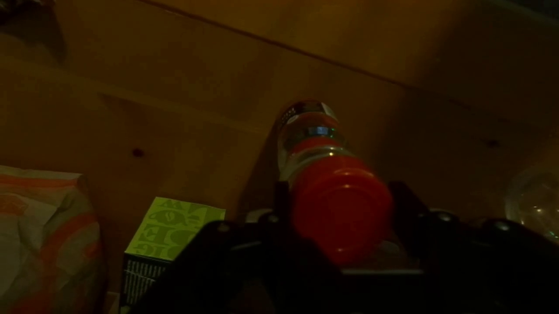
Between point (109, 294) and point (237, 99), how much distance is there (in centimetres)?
25.3

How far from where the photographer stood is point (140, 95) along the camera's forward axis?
268 millimetres

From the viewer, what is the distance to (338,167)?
0.488 feet

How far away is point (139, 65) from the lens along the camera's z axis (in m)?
0.258

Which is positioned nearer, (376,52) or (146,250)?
(146,250)

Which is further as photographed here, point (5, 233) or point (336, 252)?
point (5, 233)

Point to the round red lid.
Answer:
[344,213]

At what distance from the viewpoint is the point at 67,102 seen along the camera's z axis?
26.7cm

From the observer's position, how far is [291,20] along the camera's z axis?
0.821 feet

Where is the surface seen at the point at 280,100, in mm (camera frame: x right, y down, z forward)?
(-1, -51, 276)

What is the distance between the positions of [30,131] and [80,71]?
0.243 ft

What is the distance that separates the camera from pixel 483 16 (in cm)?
25.6

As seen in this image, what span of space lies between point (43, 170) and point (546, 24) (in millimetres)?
445

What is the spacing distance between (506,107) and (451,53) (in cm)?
7.7

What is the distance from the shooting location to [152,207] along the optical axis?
0.283 m

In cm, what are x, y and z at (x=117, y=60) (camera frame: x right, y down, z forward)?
(-13.1, -7.9, 25.6)

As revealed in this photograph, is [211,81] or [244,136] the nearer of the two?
[211,81]

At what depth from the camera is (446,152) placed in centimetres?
30.5
